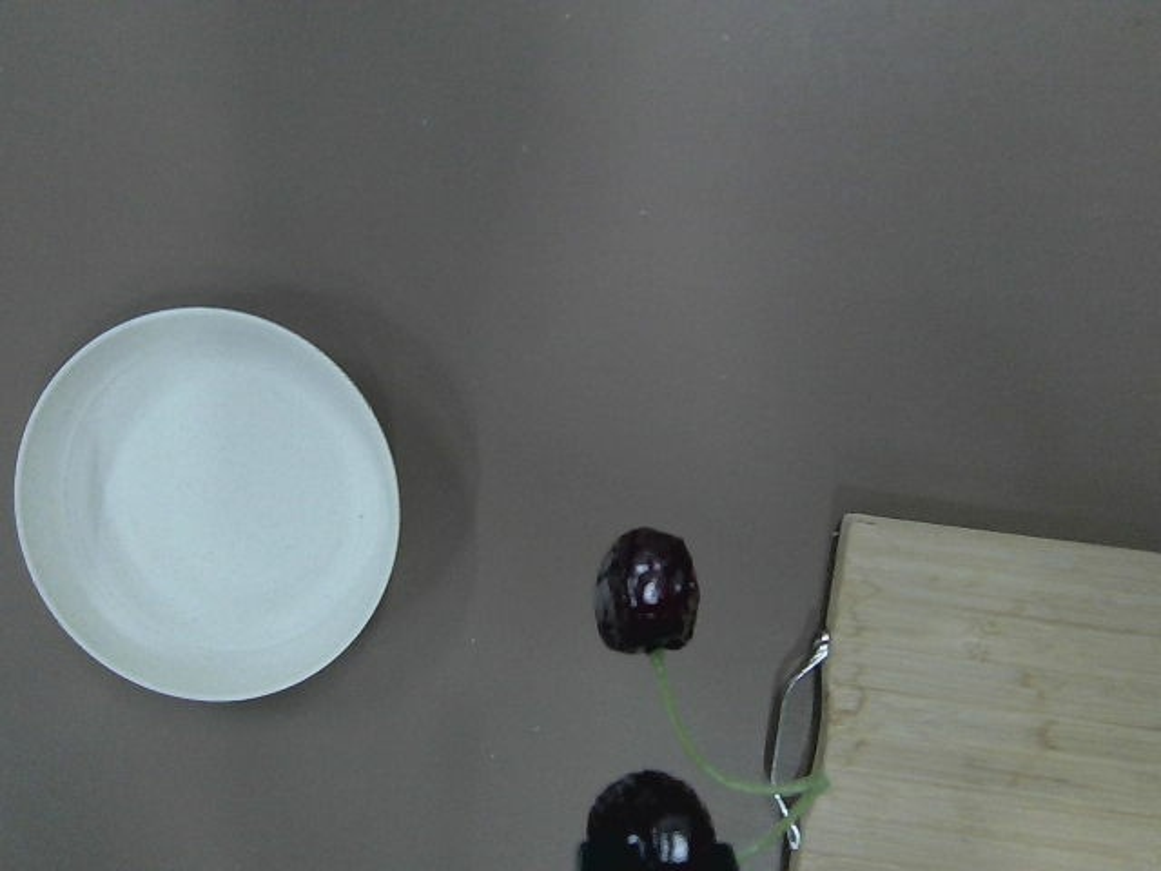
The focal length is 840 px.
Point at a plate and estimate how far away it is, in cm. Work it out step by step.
Pixel: (207, 490)
Endpoints: (206, 309), (206, 699)
Size in the image = 699 − 309 = 390 px
Physical size ≈ 19.8 cm
Distance = focal length × physical size / size in the image = 840 × 19.8 / 390 = 42.6 cm
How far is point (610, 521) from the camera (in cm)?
43.7
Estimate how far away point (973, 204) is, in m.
0.413
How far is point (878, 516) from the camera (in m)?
0.425
